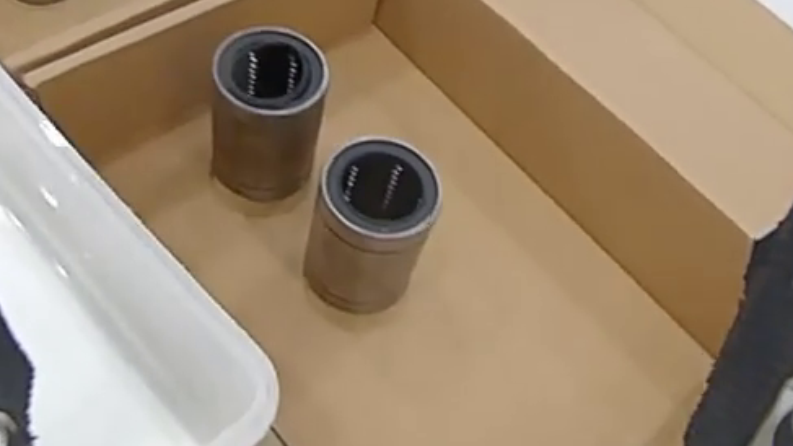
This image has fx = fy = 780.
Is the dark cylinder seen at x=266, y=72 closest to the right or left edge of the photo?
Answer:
left
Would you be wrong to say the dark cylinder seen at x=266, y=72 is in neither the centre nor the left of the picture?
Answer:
yes
